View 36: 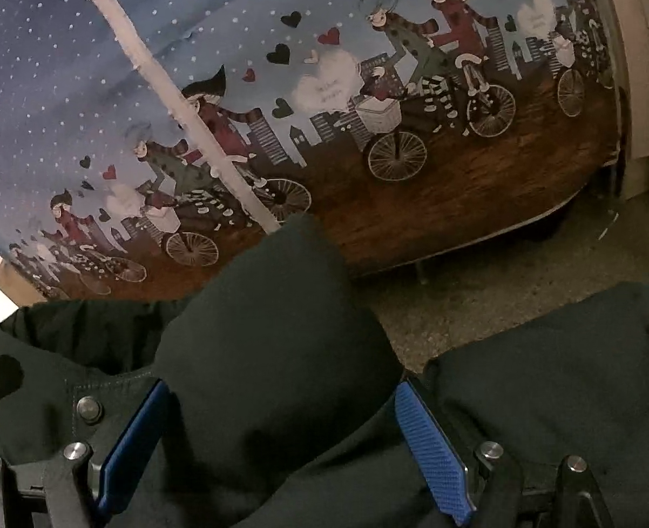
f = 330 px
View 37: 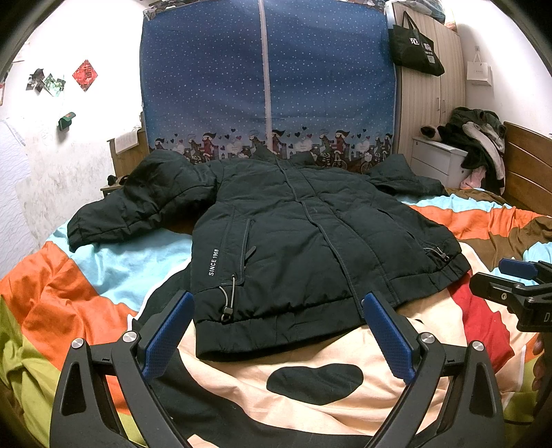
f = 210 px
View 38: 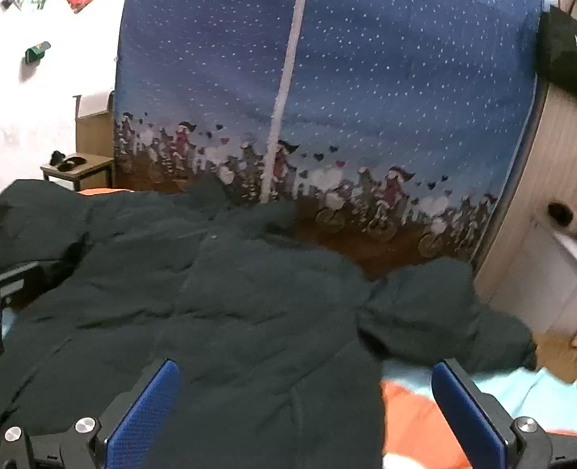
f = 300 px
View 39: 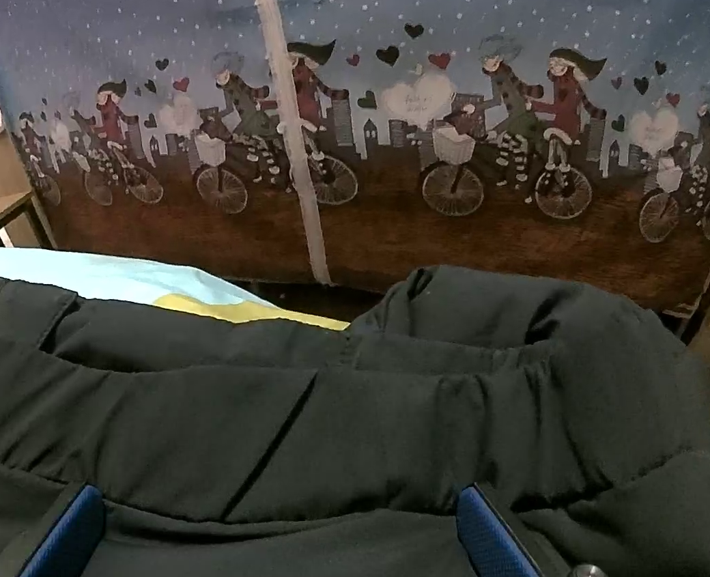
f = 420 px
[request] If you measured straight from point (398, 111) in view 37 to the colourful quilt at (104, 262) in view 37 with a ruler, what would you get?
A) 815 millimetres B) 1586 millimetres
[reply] B
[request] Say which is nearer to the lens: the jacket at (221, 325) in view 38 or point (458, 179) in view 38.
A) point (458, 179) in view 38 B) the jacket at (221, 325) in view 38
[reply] B
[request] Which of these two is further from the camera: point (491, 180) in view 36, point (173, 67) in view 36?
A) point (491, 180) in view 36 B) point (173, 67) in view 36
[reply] A
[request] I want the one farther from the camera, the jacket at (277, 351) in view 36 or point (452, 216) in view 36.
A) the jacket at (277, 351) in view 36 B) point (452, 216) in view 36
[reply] B
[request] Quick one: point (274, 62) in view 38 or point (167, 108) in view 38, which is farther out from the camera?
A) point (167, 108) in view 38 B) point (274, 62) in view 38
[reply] A
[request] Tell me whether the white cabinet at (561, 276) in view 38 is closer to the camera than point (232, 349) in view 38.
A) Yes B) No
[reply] B
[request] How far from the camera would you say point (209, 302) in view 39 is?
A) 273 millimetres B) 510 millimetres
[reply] A
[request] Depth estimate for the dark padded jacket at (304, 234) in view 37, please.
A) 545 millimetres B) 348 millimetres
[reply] B
